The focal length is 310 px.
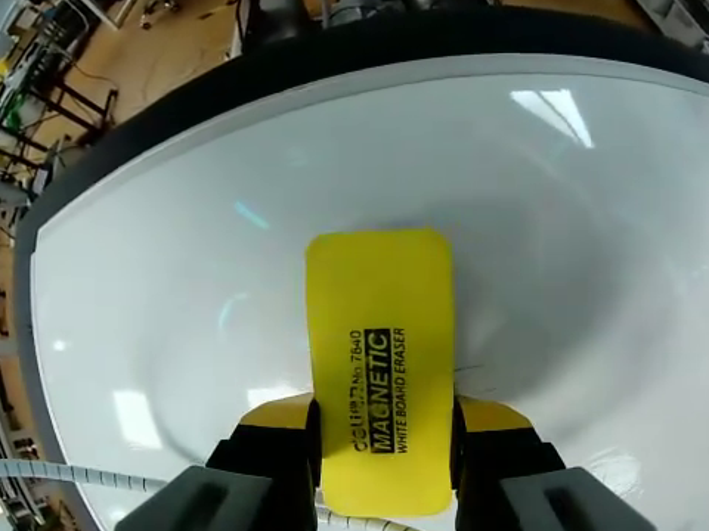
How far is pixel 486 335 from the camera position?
4.60 inches

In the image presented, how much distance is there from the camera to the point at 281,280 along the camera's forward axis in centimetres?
13.5

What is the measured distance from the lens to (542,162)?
0.391 ft

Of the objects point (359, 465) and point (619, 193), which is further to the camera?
point (619, 193)

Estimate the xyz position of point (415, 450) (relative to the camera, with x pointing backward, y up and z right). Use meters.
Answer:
(-0.084, -0.058, 0.018)

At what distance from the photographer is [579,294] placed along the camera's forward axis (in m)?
0.110

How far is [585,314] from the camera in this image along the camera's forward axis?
10.9cm

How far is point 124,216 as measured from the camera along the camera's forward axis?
0.161 meters

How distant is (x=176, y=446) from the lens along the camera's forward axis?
0.139 meters

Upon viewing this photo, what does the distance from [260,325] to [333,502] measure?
8.1cm

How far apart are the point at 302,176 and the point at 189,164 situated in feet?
0.242

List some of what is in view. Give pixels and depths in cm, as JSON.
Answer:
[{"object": "whiteboard", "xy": [613, 244], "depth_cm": 10.9}, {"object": "eraser", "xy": [378, 354], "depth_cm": 9.0}]

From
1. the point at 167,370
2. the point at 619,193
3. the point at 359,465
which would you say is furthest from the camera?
the point at 167,370

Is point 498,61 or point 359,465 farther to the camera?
point 498,61

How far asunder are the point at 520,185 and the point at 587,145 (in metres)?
0.049

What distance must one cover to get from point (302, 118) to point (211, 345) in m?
0.121

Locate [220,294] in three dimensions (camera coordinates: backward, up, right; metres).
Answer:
(-0.140, -0.014, -0.065)

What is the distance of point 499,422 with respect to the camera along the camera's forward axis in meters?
0.075
